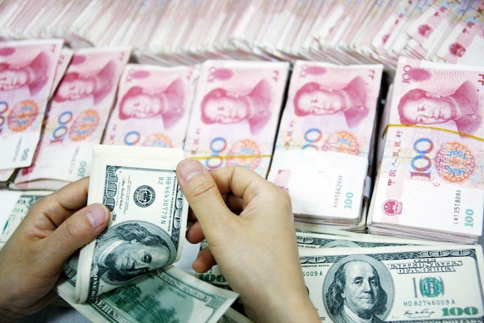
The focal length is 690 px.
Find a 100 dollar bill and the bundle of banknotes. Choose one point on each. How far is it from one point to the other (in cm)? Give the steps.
100 dollar bill: at (133, 216), depth ≈ 46.5 cm
Bundle of banknotes: at (327, 141), depth ≈ 56.7 cm
Offset across the image ≈ 15.4 cm
Depth offset = 56.7 - 46.5 = 10.2 cm
Distance = sqrt(offset across the image^2 + depth offset^2) = sqrt(15.4^2 + 10.2^2) = 18.5 cm
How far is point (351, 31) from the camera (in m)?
0.613
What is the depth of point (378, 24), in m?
0.613
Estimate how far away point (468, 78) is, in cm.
56.3
